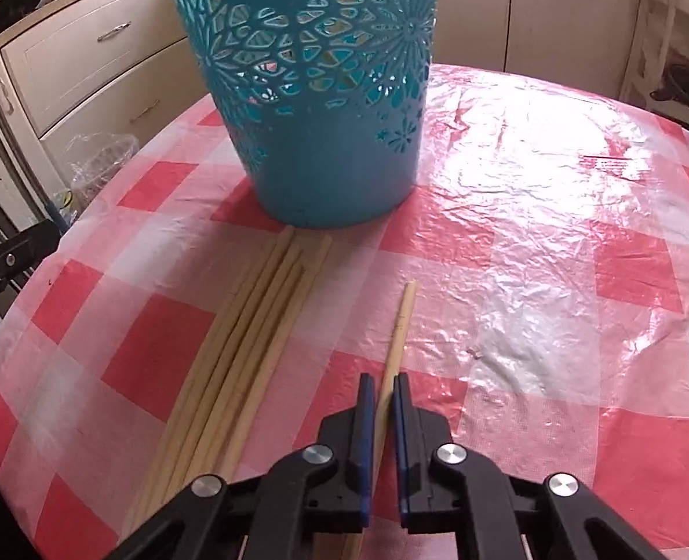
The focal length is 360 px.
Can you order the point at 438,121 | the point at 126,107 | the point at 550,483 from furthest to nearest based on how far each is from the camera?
the point at 126,107 > the point at 438,121 > the point at 550,483

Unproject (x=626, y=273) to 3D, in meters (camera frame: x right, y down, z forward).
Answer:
(0.143, -0.005, 0.140)

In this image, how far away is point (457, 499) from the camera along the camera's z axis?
6.5 cm

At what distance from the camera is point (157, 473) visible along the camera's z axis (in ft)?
0.377

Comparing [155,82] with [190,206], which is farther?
[155,82]

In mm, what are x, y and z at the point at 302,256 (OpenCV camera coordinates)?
(-21, -12, 179)

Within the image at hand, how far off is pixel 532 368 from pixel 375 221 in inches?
4.28

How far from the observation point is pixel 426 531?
2.50 inches

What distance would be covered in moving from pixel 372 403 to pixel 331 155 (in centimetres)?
10.4

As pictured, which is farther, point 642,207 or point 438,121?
point 438,121

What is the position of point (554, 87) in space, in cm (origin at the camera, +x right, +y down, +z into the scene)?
(20.5, -20.1, 27.8)

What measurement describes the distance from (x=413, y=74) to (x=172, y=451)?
7.32 inches

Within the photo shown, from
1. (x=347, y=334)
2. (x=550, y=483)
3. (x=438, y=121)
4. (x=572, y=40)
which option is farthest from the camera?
(x=572, y=40)

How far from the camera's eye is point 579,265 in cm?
14.9

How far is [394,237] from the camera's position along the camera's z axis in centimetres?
17.8

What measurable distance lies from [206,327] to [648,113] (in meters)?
0.436

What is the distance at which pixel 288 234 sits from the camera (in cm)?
18.9

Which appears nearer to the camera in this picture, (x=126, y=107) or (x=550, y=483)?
(x=550, y=483)

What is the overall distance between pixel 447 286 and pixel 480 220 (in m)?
0.049

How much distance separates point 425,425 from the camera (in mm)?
91

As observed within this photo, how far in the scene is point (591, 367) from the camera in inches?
4.57

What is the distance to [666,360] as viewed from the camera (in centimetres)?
10.7

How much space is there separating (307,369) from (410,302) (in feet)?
0.172
